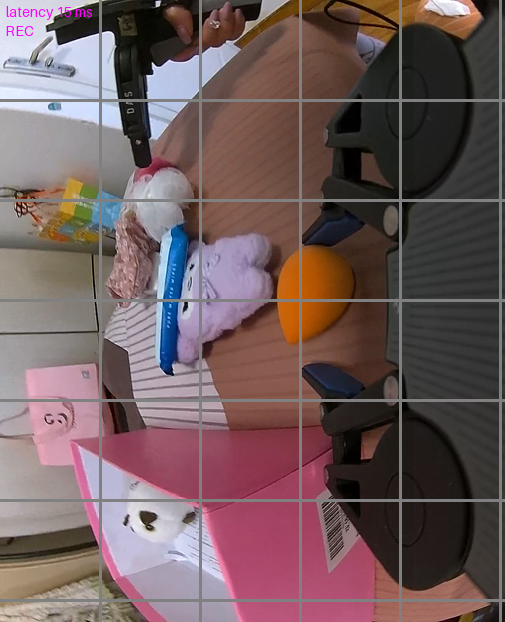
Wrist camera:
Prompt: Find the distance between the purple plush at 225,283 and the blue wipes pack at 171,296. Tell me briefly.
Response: Approximately 0.068 meters.

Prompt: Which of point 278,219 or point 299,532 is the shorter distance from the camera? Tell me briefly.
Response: Point 299,532 is the nearer one.

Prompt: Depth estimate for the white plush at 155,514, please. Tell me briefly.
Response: That's 0.213 meters.

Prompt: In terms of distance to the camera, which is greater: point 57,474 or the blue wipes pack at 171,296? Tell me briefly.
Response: It would be point 57,474.

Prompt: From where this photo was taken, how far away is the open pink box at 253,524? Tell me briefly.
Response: 0.078 meters from the camera.

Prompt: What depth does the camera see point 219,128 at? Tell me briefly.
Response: About 0.256 meters from the camera.

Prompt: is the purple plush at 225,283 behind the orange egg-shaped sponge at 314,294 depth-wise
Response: Yep

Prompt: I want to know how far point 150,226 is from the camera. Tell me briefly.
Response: About 0.232 meters.

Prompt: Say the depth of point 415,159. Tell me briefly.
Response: Depth: 0.047 meters.

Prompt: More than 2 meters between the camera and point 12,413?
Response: Nope

